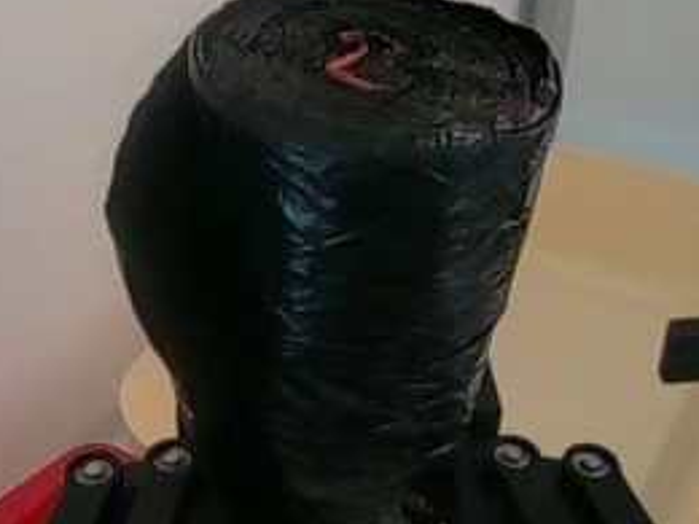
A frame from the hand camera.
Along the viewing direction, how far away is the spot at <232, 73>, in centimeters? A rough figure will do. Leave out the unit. 12
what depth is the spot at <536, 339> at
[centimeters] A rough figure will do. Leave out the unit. 66
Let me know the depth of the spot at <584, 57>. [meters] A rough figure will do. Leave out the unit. 0.97
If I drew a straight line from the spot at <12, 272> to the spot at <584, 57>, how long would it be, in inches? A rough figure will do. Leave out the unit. 26
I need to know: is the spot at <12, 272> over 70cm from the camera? No.
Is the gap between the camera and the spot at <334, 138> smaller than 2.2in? No.
